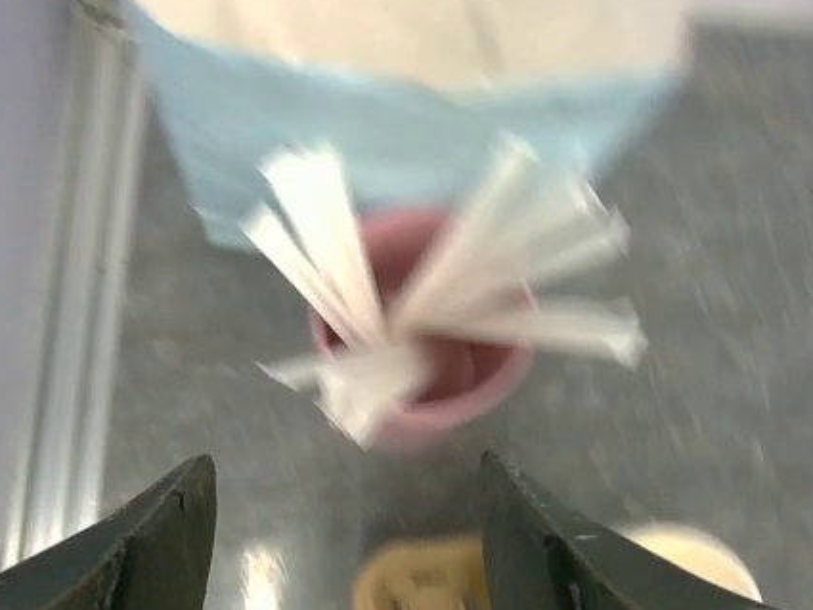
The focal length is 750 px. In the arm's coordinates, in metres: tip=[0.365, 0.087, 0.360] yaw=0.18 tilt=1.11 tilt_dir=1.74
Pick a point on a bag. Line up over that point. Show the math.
Bag: at (574, 71)
Where the gripper would land: (342, 524)
Error right in the image: about 0.084 m
Error up in the image: about 0.152 m
Image right, in the arm's axes = (cos(yaw), sin(yaw)) = (cos(0.18), sin(0.18)) = (0.984, 0.179)
Image up, in the arm's axes = (-sin(yaw), cos(yaw)) = (-0.179, 0.984)
Move = error right * image right + error up * image up = 0.084 * (0.984, 0.179) + 0.152 * (-0.179, 0.984) = (0.055, 0.165) m
Goal = tip + move = (0.365, 0.087) + (0.055, 0.165) = (0.420, 0.252) m
Distance to move = sqrt(0.055^2 + 0.165^2) = 0.174 m
Already lined up (within 0.02 m)? 0.174 >= 0.02, so no
